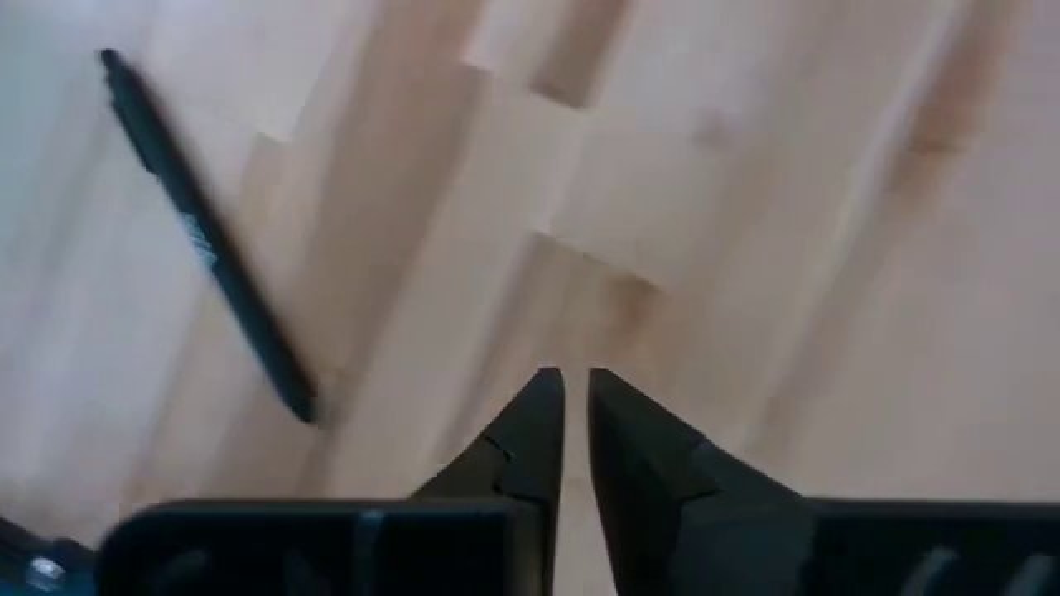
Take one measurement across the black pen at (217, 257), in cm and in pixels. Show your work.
True size ≈ 15.0 cm
Edge pixels: (102, 50), (310, 423)
Apparent size = √((310 - 102)² + (423 - 50)²) = 427 px
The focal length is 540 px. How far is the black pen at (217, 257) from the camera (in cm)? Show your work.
Depth = focal length × true size / apparent size = 540 × 15.0 / 427 = 19.0 cm
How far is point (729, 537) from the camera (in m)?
0.05
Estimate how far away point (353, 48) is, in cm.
17.8
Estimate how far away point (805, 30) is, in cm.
16.1
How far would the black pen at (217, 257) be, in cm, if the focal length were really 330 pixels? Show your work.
Depth = focal length × true size / apparent size = 330 × 15.0 / 427 = 11.6 cm
